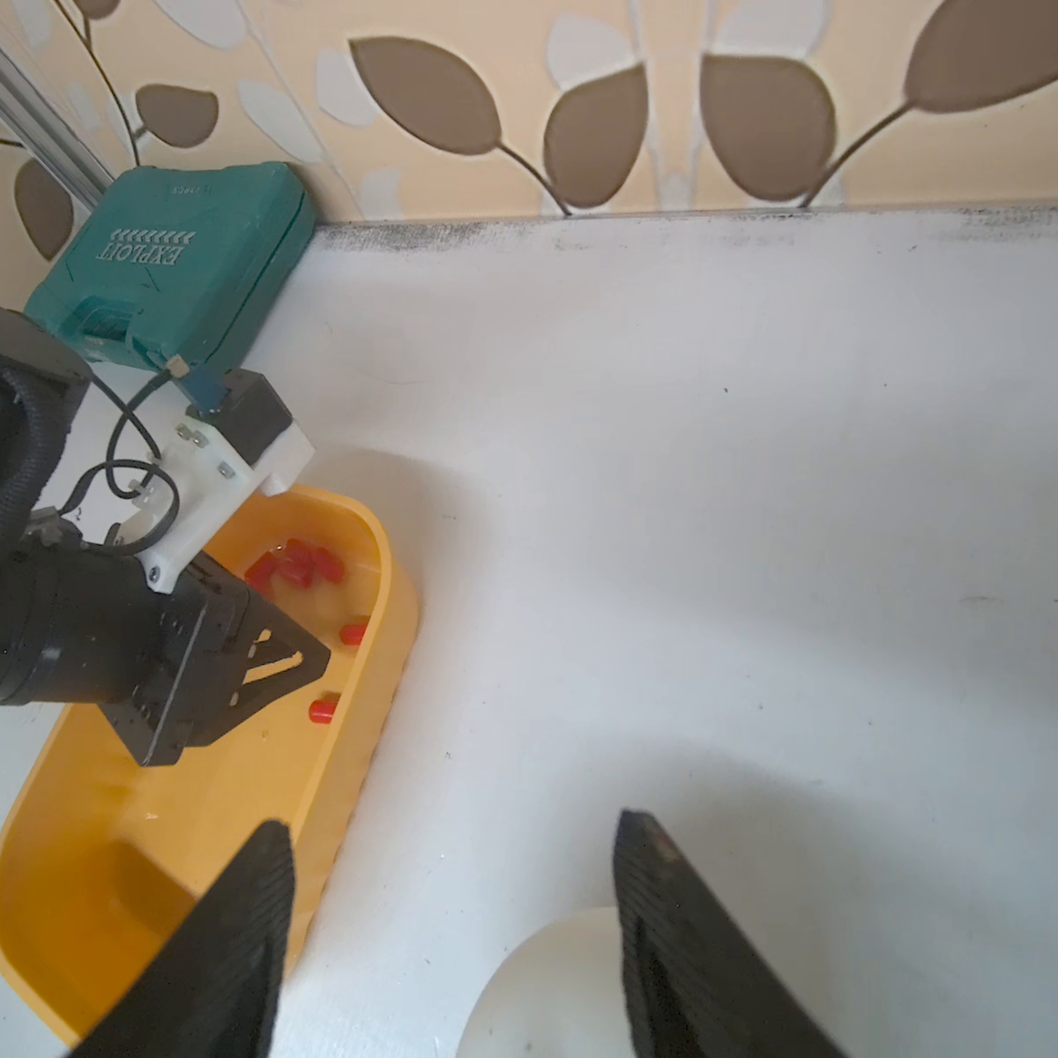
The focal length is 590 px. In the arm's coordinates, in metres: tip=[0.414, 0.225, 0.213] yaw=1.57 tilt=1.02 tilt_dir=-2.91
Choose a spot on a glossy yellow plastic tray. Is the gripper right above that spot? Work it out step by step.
Glossy yellow plastic tray: pixel (122, 839)
Spot straight below the gripper: (604, 872)
Gap right in the picture ≈ -0.271 m
Gap up in the picture ≈ 0.013 m
Picture right, in the arm's axes = (cos(yaw), sin(yaw)) = (cos(1.57), sin(1.57)) = (0.001, 1.000)
Picture up, in the arm's axes = (-sin(yaw), cos(yaw)) = (-1.000, 0.001)
Move = gap right × picture right + gap up × picture up = -0.271 × (0.001, 1.000) + 0.013 × (-1.000, 0.001) = (-0.013, -0.271) m
Goal = tip + move = (0.414, 0.225) + (-0.013, -0.271) = (0.401, -0.046) m
Distance to move = √((-0.013)² + (-0.271)²) = 0.271 m
Lined up (within 0.02 m)? 0.271 ≥ 0.02, so no
